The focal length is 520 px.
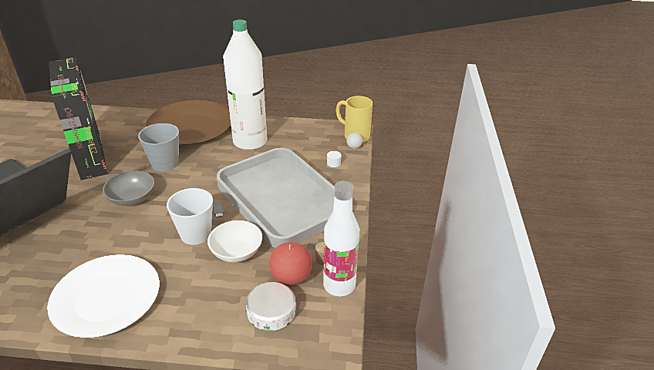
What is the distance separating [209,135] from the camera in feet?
4.42

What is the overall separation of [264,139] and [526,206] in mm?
1698

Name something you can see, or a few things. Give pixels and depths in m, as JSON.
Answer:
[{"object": "cup", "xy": [191, 206], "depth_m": 1.066}, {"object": "bottle", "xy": [245, 89], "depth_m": 1.210}, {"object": "can", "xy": [271, 306], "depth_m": 0.883}, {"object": "cylinder", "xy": [334, 159], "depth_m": 1.244}]

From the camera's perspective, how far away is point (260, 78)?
4.000 feet

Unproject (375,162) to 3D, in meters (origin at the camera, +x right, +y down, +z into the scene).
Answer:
(0.262, -0.124, 2.833)

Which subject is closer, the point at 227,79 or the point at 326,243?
the point at 326,243

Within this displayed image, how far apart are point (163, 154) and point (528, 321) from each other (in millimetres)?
850

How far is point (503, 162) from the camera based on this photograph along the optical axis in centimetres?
97.6

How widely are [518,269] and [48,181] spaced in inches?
34.18

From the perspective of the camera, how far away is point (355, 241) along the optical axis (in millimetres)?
877

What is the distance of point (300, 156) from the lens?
1.29 m

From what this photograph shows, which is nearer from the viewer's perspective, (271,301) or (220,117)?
(271,301)

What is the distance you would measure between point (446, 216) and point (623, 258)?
1.29 metres

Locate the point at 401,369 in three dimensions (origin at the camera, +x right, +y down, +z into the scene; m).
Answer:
(0.264, 0.654, 1.845)

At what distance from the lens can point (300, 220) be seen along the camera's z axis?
3.620ft

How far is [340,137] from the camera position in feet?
4.47

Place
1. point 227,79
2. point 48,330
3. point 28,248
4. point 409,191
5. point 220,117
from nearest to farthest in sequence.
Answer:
point 48,330
point 28,248
point 227,79
point 220,117
point 409,191

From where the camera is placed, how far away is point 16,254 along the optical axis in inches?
39.99
